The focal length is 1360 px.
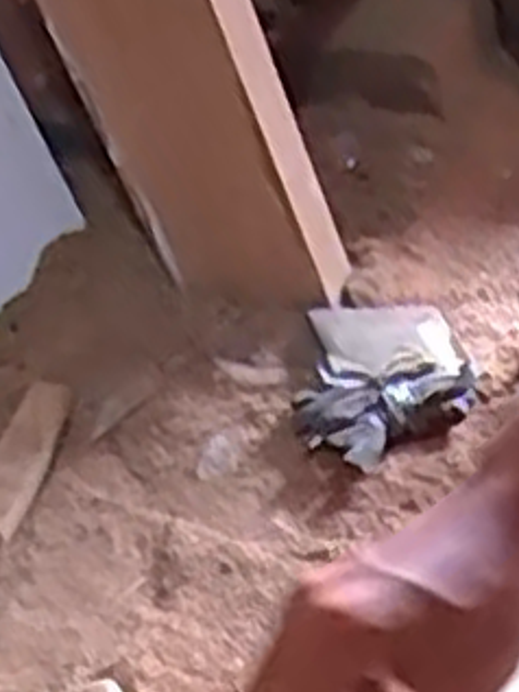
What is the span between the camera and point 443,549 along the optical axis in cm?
47.1

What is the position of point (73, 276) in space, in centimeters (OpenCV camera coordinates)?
(-13.5, -4.9, 101.7)

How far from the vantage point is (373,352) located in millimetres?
885

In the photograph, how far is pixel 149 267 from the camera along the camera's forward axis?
1.02 metres

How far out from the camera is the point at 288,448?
867 millimetres

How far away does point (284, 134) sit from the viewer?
2.876 ft

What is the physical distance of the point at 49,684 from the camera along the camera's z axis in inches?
29.92

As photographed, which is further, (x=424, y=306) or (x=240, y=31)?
(x=424, y=306)

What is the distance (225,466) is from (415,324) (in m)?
0.16

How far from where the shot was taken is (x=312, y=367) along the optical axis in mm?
880

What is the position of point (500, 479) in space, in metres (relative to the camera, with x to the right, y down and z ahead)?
(0.087, 0.048, 0.483)

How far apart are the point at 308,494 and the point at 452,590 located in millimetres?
379

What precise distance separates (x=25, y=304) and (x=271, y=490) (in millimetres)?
252

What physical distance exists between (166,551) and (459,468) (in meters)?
0.19

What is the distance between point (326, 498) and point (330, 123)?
37.7 cm

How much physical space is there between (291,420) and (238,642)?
165mm

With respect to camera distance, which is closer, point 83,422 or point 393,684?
point 393,684

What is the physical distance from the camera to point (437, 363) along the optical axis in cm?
88.0

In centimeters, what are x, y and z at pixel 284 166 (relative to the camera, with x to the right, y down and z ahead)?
(1.7, -11.3, 88.4)

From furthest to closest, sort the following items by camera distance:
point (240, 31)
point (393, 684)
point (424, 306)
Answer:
point (424, 306)
point (240, 31)
point (393, 684)

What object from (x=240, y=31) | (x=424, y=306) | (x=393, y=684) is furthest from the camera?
(x=424, y=306)

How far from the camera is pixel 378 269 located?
96.4cm

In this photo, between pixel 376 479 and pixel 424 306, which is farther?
pixel 424 306
